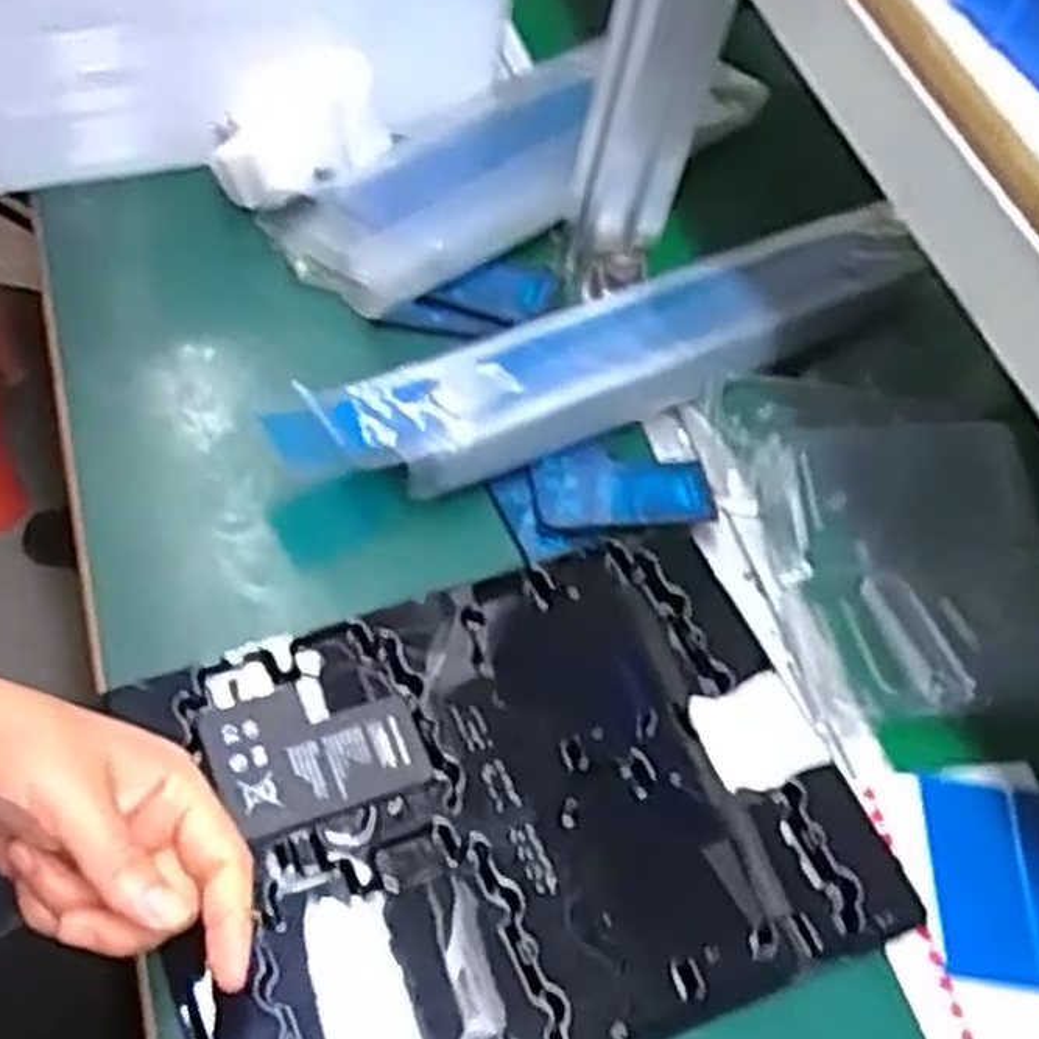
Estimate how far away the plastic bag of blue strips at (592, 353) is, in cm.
59.0
